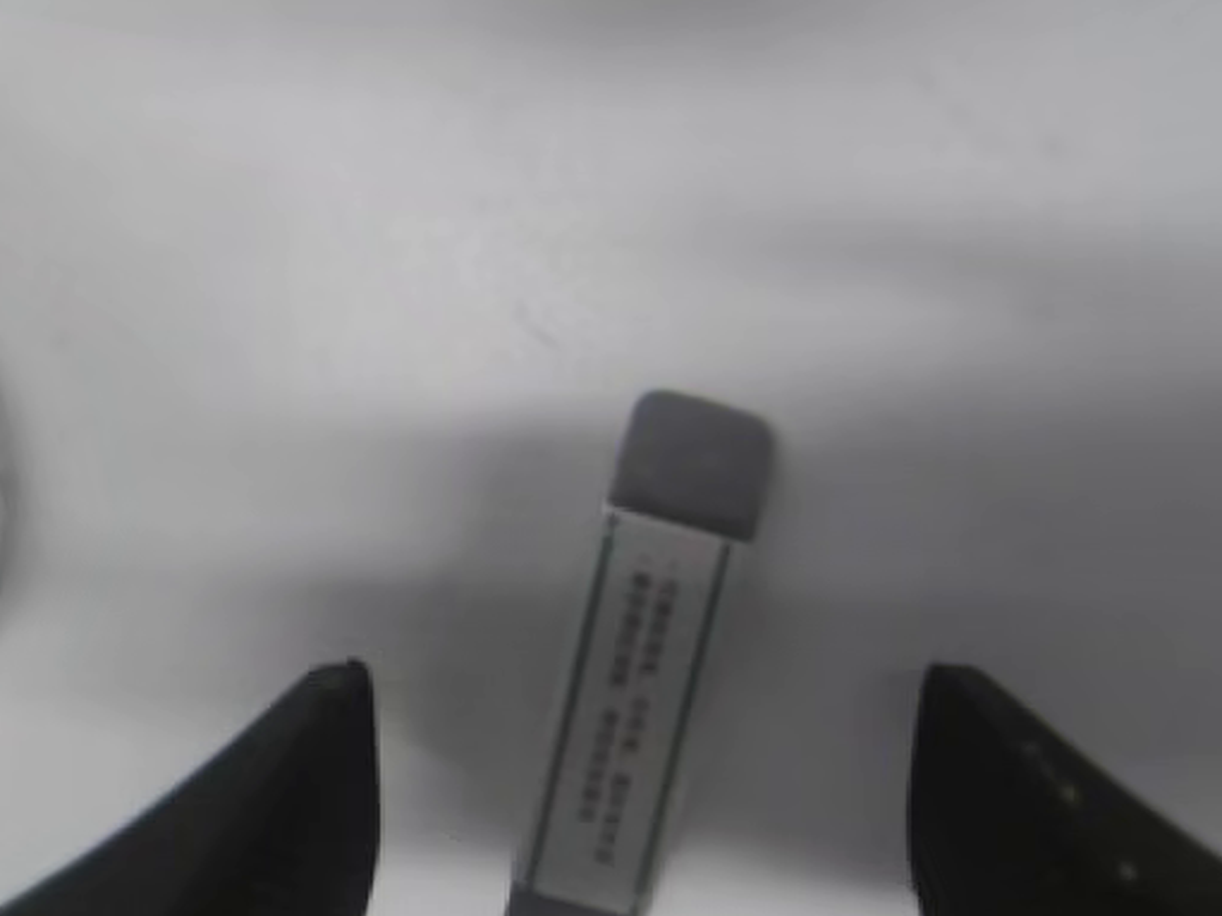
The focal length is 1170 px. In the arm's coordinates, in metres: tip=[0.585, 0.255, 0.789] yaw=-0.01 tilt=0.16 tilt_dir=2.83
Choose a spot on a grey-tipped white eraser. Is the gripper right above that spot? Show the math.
Grey-tipped white eraser: at (639, 706)
Where the gripper would land: (646, 758)
Error right in the image ~ 0.000 m
Error up in the image ~ 0.006 m
Image right, in the arm's axes = (cos(yaw), sin(yaw)) = (cos(-0.01), sin(-0.01)) = (1.000, -0.010)
Image up, in the arm's axes = (-sin(yaw), cos(yaw)) = (0.010, 1.000)
Move = error right * image right + error up * image up = 0.000 * (1.000, -0.010) + 0.006 * (0.010, 1.000) = (0.000, 0.006) m
New position = tip + move = (0.585, 0.255) + (0.000, 0.006) = (0.585, 0.261) m
Distance to move = sqrt(0.000**2 + 0.006**2) = 0.006 m
Lined up (within 0.02 m)? 0.006 < 0.02, so yes
